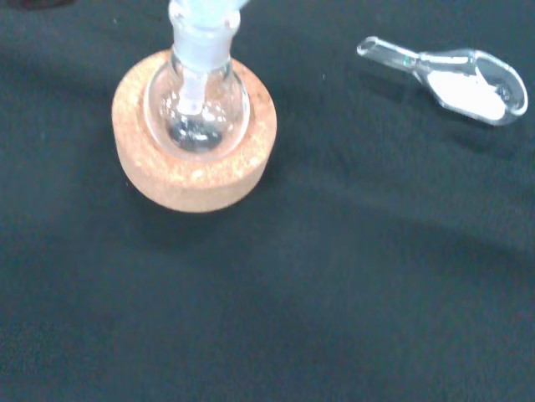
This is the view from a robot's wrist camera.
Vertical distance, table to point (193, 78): 7 cm
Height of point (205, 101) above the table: 5 cm
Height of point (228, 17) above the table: 10 cm
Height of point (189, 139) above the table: 3 cm
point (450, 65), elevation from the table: 2 cm
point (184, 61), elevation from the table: 8 cm
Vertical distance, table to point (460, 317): 0 cm
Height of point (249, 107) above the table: 3 cm
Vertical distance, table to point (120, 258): 0 cm
